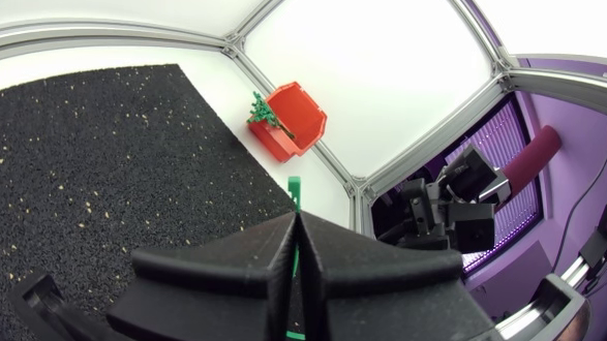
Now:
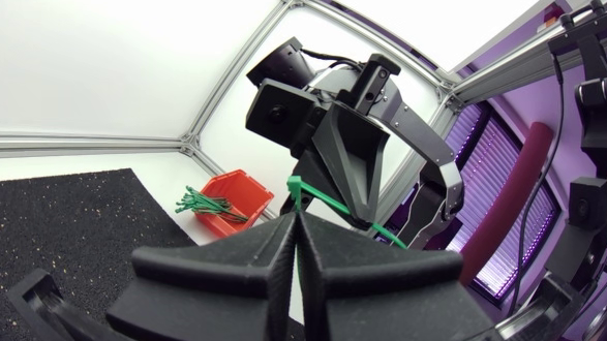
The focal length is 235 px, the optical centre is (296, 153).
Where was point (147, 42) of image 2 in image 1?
out of view
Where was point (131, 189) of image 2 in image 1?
[181, 89]
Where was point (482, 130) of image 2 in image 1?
[498, 110]
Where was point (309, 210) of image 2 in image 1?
[350, 137]
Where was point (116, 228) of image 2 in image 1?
[169, 140]
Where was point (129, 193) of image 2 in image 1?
[179, 94]
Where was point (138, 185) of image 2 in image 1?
[187, 85]
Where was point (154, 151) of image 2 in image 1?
[197, 48]
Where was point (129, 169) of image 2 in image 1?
[176, 65]
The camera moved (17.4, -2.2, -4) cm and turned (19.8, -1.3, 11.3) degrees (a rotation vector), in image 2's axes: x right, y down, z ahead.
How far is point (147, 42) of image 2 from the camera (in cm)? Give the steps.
Match in image 1: out of view, so can't triangulate
Estimated depth ≈ 45.9 cm
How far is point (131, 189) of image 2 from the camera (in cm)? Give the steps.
Match in image 1: (181, 89)
Lens distortion: too large to triangulate
Estimated depth ≈ 45.3 cm
